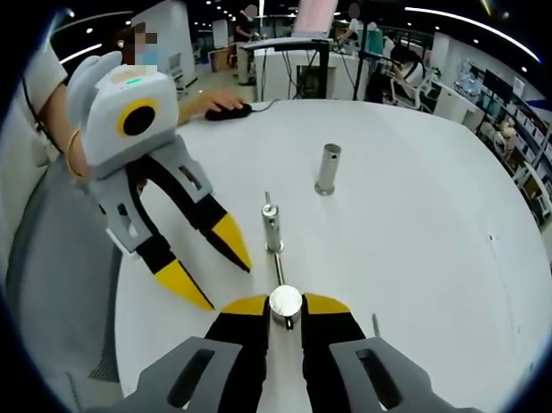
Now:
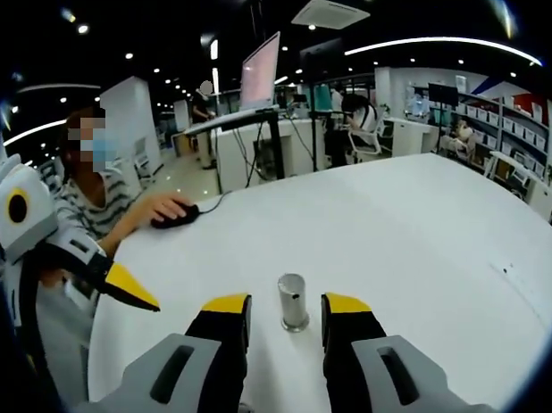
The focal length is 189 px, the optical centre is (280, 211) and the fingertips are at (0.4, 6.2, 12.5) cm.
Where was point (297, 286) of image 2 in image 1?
[335, 151]
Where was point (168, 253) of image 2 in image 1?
[220, 141]
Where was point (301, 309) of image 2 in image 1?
[332, 176]
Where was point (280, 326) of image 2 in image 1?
[313, 189]
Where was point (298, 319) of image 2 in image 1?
[327, 185]
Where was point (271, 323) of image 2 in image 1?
[304, 186]
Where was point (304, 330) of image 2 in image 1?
[330, 195]
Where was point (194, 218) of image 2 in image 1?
[247, 113]
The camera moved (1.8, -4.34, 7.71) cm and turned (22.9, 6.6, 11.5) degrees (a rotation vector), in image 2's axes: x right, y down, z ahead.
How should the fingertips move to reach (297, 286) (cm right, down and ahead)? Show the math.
Match in image 1: (335, 151)
Lens distortion: too large to triangulate
Depth by eye ≈ 12.1 cm
Right of the camera ≈ 1.1 cm
Down from the camera ≈ 5.1 cm
Offset = (right, down, depth) − fingertips = (1.1, 5.1, 12.1) − (0.4, 6.2, 12.5) = (0.7, -1.1, -0.4) cm
Between the fingers? maybe
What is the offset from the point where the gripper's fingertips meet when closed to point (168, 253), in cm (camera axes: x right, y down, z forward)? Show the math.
Match in image 1: (220, 141)
Lens distortion: too large to triangulate
Depth by eye ≈ 25.4 cm
Right of the camera ≈ -17.6 cm
Down from the camera ≈ 6.6 cm
Offset = (right, down, depth) − fingertips = (-17.6, 6.6, 25.4) − (0.4, 6.2, 12.5) = (-18.0, 0.4, 12.9) cm
Between the fingers? no
